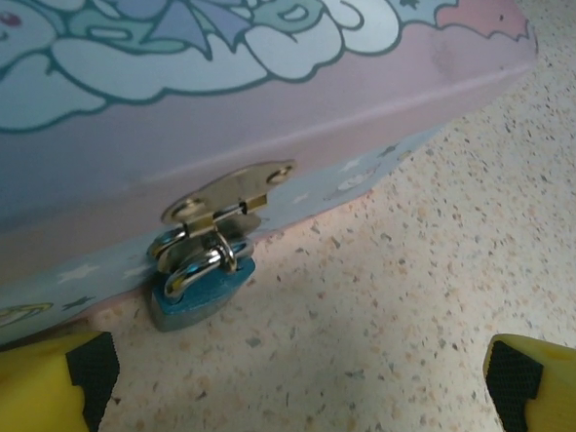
what is distance of the table near <420, 302> to the camera
Round it. Write numbers in words. five inches
what is distance of the padlock near <203, 294> to the camera
Round it. Write numbers in words. four inches
what is distance of the point at <269, 98> to the camera
Round it. Write numbers in words. two inches
what is distance of the point at <480, 406> to the camera
Round it. Write numbers in words. five inches
what is distance of the point at <199, 401> to the camera
Round it. Write numbers in words. four inches
what is distance of the point at <142, 300> to the camera
Round it. Write numbers in words. four inches
Between the point at <377, 211> and the point at <297, 3>, which is at greater depth? the point at <377, 211>
At what distance from the camera does the point at <123, 374> appear? Round it. Write numbers in words. four inches
